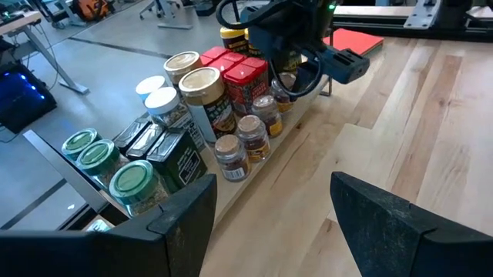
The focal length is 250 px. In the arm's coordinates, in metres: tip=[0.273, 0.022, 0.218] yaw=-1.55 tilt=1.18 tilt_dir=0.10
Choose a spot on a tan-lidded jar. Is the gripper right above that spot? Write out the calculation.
Tan-lidded jar: at (201, 85)
Where the gripper would land: below the image
Gap right in the image ≈ -0.083 m
Gap up in the image ≈ 0.218 m
Image right, in the arm's axes = (cos(yaw), sin(yaw)) = (cos(-1.55), sin(-1.55)) = (0.021, -1.000)
Image up, in the arm's axes = (-sin(yaw), cos(yaw)) = (1.000, 0.021)
Move = gap right × image right + gap up × image up = -0.083 × (0.021, -1.000) + 0.218 × (1.000, 0.021) = (0.216, 0.088) m
Target = tip + move = (0.273, 0.022) + (0.216, 0.088) = (0.489, 0.110) m
Length of the move = √(0.216² + 0.088²) = 0.233 m
Lined up (within 0.02 m)? 0.233 ≥ 0.02, so no
